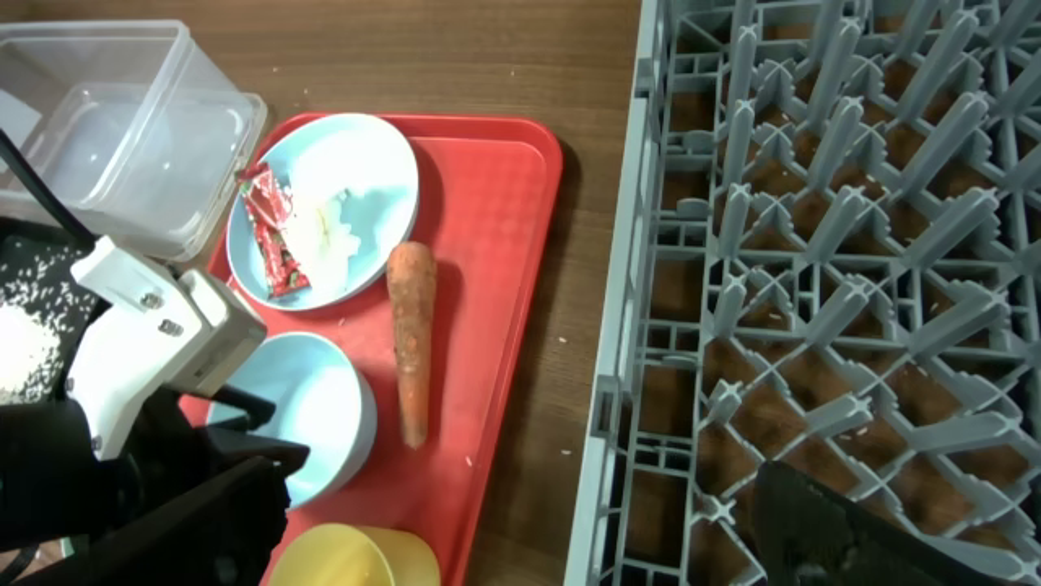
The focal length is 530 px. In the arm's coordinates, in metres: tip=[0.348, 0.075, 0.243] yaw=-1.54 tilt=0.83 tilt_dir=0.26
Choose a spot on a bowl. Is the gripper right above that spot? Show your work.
Bowl: at (298, 373)
Going straight down, the gripper lands at: (600, 493)
Gap right in the picture ≈ -0.231 m
Gap up in the picture ≈ 0.084 m
Picture right, in the arm's axes = (cos(yaw), sin(yaw)) = (cos(-1.54), sin(-1.54)) = (0.031, -1.000)
Picture up, in the arm's axes = (-sin(yaw), cos(yaw)) = (1.000, 0.031)
Move = gap right · picture right + gap up · picture up = -0.231 · (0.031, -1.000) + 0.084 · (1.000, 0.031) = (0.077, 0.234) m
Target = tip + move = (0.348, 0.075) + (0.077, 0.234) = (0.425, 0.309) m
Length of the move = √(0.077² + 0.234²) = 0.246 m
Lined up (within 0.02 m)? 0.246 ≥ 0.02, so no
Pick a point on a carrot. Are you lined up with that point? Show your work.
Carrot: at (410, 262)
Going straight down, the gripper lands at: (600, 493)
Gap right in the picture ≈ -0.132 m
Gap up in the picture ≈ 0.154 m
Picture right, in the arm's axes = (cos(yaw), sin(yaw)) = (cos(-1.54), sin(-1.54)) = (0.031, -1.000)
Picture up, in the arm's axes = (-sin(yaw), cos(yaw)) = (1.000, 0.031)
Move = gap right · picture right + gap up · picture up = -0.132 · (0.031, -1.000) + 0.154 · (1.000, 0.031) = (0.150, 0.137) m
Target = tip + move = (0.348, 0.075) + (0.150, 0.137) = (0.498, 0.212) m
Length of the move = √(0.150² + 0.137²) = 0.203 m
Lined up (within 0.02 m)? 0.203 ≥ 0.02, so no
